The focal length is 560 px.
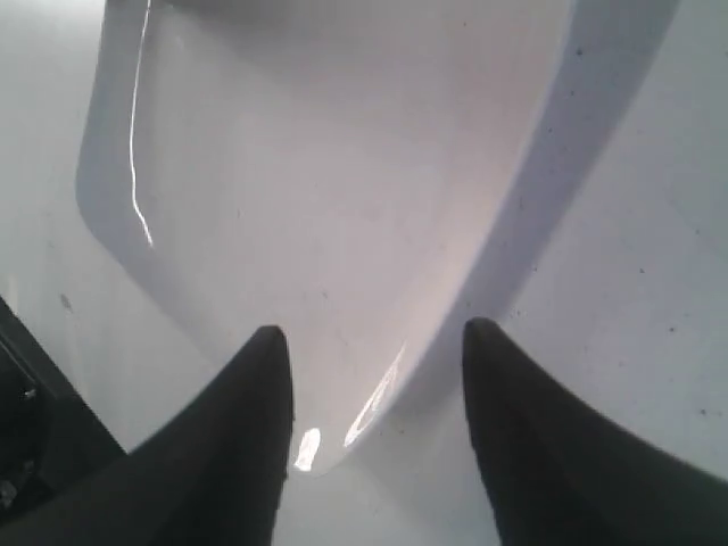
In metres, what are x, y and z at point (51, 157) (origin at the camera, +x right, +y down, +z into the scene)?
(-0.215, -0.061, 0.392)

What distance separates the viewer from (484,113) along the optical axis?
186 millimetres

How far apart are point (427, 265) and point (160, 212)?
17.2cm

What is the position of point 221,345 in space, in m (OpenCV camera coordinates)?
(-0.071, 0.050, 0.281)

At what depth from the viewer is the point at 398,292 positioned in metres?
0.210

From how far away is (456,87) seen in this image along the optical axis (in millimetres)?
191

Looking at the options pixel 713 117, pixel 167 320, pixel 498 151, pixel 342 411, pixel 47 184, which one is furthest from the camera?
pixel 47 184

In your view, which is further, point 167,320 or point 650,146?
point 167,320

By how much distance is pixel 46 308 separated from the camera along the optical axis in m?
0.412

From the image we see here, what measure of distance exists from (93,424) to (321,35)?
29.5cm

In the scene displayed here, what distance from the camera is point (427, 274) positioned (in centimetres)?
20.2

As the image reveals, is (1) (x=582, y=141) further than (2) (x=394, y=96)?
No

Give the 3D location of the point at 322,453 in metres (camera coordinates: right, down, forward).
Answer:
(-0.017, 0.088, 0.238)

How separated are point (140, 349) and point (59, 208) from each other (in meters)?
0.131

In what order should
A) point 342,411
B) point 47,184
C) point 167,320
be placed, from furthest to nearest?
point 47,184
point 167,320
point 342,411

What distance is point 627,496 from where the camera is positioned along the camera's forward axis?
0.066 m

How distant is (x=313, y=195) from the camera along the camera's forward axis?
0.774ft

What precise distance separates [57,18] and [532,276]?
0.362 metres

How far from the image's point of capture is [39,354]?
41.7 centimetres

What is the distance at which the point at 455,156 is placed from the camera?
0.193m

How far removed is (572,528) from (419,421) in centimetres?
15.1

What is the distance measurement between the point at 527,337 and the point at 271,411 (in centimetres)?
11.1
